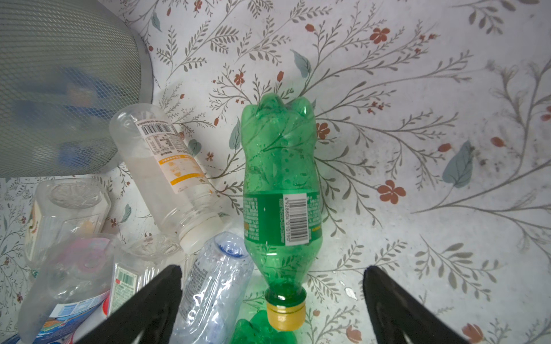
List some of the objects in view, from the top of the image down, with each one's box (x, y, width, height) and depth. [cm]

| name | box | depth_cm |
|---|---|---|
| green plastic bottle | [241, 94, 81, 237] | 12.5 |
| clear plastic container | [109, 104, 114, 150] | 16.6 |
| clear plastic container | [24, 178, 87, 99] | 21.1 |
| clear plastic container | [169, 232, 85, 112] | 15.2 |
| clear plastic container | [17, 233, 102, 111] | 19.8 |
| clear plastic container | [108, 233, 79, 82] | 17.2 |

